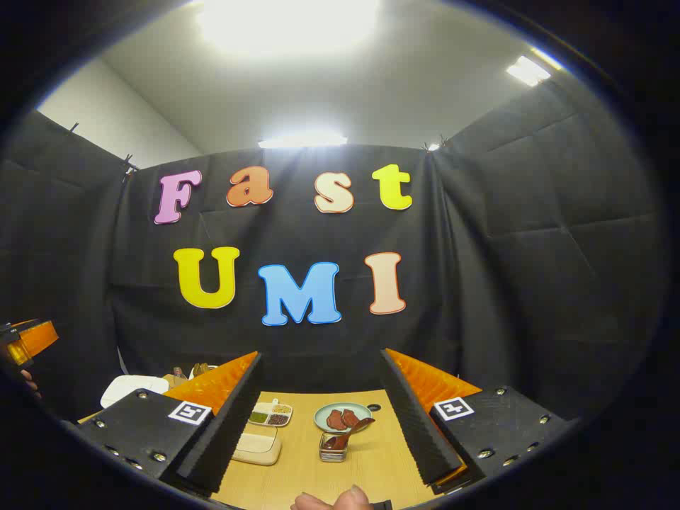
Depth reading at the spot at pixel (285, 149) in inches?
Roughly 41.4 inches.

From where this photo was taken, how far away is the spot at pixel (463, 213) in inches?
Roughly 35.8 inches.

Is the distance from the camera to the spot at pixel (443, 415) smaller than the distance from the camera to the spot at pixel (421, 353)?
Yes.

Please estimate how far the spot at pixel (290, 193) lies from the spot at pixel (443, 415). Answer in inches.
Just about 41.7 inches.

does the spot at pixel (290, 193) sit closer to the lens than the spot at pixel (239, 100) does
Yes.

